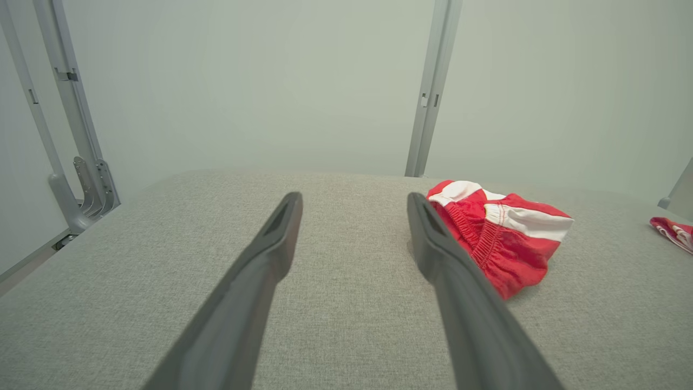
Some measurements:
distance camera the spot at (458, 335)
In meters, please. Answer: 0.063 meters
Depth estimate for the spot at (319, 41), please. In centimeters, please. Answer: 70.3 centimeters
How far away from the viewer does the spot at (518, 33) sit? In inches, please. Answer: 27.8 inches
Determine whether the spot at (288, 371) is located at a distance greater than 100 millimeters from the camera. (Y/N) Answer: Y
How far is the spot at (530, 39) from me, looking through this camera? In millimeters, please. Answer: 712 millimeters
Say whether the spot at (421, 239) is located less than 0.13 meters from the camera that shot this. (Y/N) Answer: Y
